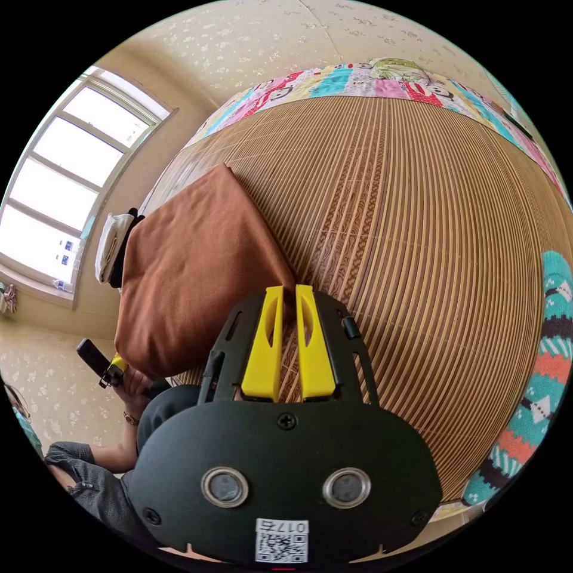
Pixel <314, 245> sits 0.210 metres from the camera.
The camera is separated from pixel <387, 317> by 0.148 metres.
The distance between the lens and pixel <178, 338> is 0.193 metres.
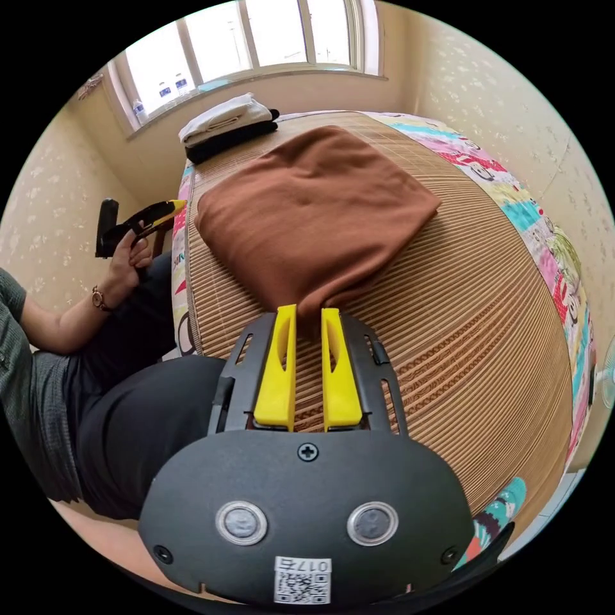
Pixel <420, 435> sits 0.164 metres from the camera.
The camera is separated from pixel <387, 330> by 0.221 metres.
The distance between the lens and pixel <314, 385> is 0.211 metres.
